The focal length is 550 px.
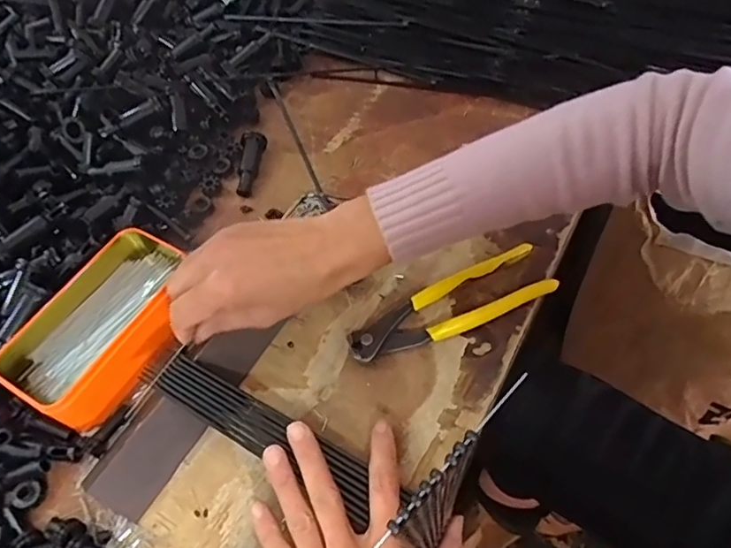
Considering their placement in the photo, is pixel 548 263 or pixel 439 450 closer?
pixel 439 450

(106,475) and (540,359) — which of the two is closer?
(106,475)

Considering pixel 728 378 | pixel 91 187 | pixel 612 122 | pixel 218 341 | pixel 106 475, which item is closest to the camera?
pixel 612 122

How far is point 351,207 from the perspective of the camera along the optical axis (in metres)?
0.381

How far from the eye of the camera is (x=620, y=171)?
13.46 inches

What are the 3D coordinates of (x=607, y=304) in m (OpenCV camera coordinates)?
(0.376, 0.047, 0.831)

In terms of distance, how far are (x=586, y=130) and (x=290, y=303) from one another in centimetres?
22.3

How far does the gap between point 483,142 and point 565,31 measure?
256 millimetres

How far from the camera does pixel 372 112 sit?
1.858 feet

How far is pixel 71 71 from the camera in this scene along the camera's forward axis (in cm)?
56.8

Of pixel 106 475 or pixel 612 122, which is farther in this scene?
pixel 106 475

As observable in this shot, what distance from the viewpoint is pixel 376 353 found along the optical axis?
1.356ft

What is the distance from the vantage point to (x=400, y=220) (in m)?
0.359

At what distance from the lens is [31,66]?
1.893ft

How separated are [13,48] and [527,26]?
20.43 inches

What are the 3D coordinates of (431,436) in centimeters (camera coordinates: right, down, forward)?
(4.7, 11.4, 38.5)

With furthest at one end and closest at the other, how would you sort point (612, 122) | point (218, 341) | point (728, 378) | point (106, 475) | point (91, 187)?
point (728, 378) → point (91, 187) → point (218, 341) → point (106, 475) → point (612, 122)

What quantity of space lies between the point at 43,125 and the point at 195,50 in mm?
170

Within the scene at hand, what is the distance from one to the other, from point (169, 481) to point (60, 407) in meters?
0.090

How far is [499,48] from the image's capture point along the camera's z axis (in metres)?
0.549

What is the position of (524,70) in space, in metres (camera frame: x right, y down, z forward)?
(0.159, -0.203, 0.540)

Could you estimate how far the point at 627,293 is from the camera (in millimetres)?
770

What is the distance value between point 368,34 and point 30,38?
1.148ft
